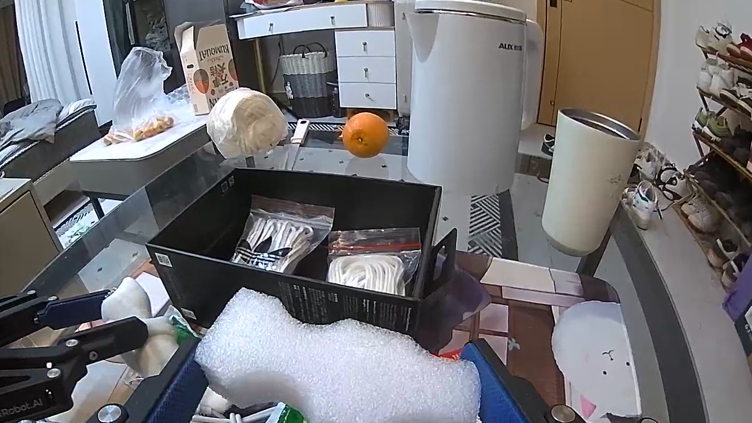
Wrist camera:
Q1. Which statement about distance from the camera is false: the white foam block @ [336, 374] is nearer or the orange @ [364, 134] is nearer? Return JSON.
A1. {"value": "the orange is nearer"}

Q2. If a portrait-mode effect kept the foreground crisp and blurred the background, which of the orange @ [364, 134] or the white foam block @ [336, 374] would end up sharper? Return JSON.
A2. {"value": "the white foam block"}

